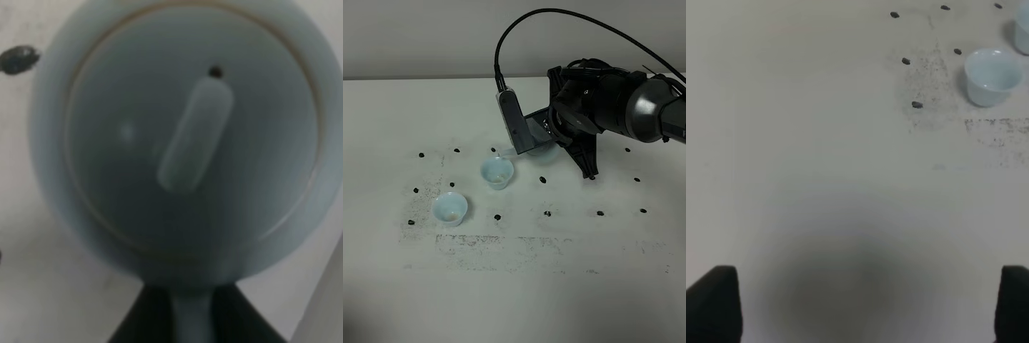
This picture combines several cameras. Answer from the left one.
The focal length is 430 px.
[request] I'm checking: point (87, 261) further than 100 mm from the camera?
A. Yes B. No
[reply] A. Yes
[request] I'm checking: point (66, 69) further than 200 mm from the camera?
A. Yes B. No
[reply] B. No
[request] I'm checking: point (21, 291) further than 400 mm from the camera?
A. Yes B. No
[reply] B. No
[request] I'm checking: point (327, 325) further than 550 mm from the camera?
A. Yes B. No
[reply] B. No
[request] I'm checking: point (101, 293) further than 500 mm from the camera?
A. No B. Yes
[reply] A. No
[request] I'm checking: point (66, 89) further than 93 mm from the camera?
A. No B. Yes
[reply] B. Yes
